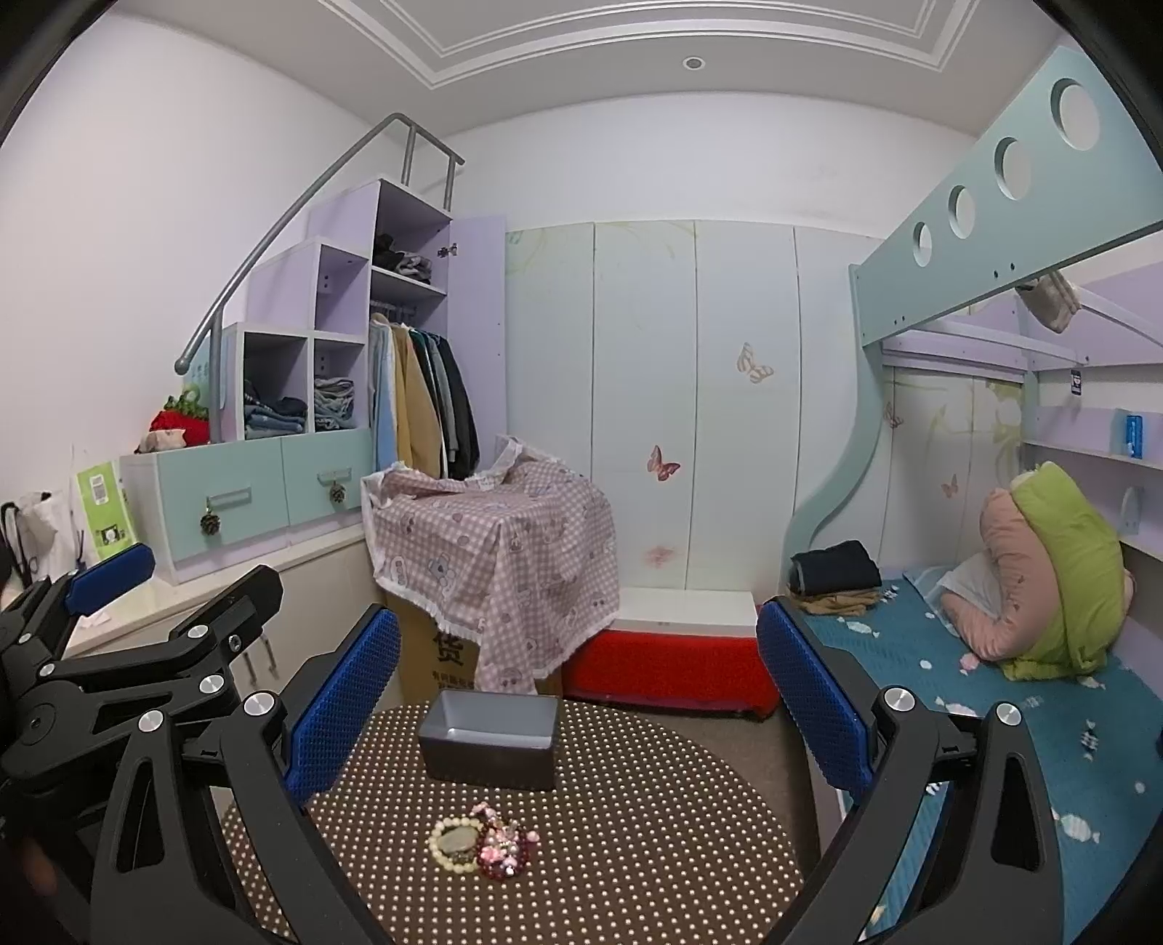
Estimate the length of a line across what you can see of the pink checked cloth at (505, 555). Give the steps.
Real span ~ 70.4 cm
Edge pixels: (434, 479), (585, 639)
Apparent span = sqrt((585 - 434)**2 + (639 - 479)**2) = 220 px
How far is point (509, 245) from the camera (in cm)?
171.4
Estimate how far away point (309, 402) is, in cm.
108.7
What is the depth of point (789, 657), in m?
0.09
